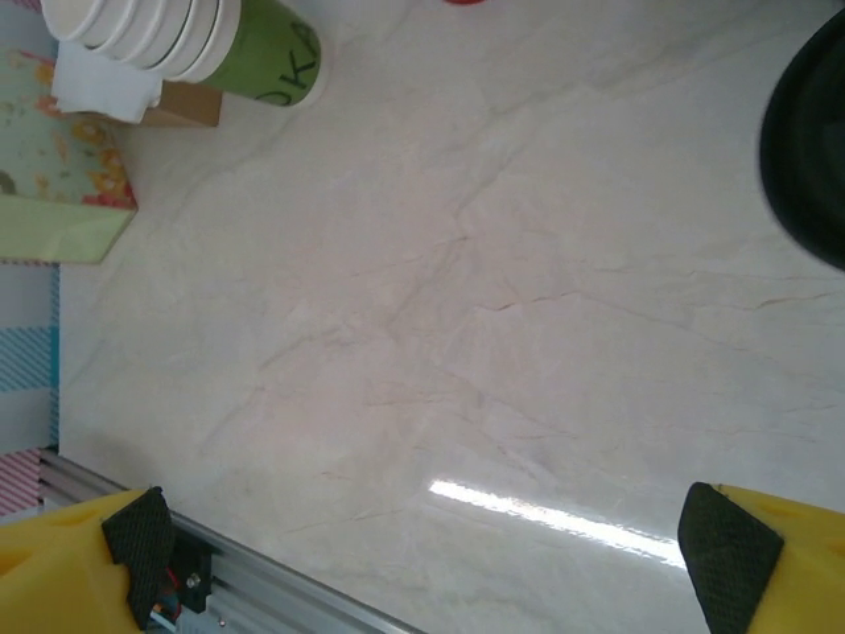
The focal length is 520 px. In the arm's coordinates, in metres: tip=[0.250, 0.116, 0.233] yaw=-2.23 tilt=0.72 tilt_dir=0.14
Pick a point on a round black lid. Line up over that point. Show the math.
Round black lid: pixel (808, 147)
Where the gripper would land: (645, 387)
Offset right in the picture ≈ 0.065 m
Offset up in the picture ≈ 0.084 m
Picture right, in the arm's axes = (cos(yaw), sin(yaw)) = (cos(-2.23), sin(-2.23)) = (-0.612, -0.790)
Picture up, in the arm's axes = (-sin(yaw), cos(yaw)) = (0.790, -0.612)
Move = offset right × picture right + offset up × picture up = 0.065 × (-0.612, -0.790) + 0.084 × (0.790, -0.612) = (0.027, -0.103) m
Goal = tip + move = (0.250, 0.116) + (0.027, -0.103) = (0.277, 0.013) m
Distance to move = √(0.027² + (-0.103)²) = 0.106 m
Lined up before the move (within 0.02 m)? 0.106 ≥ 0.02, so no
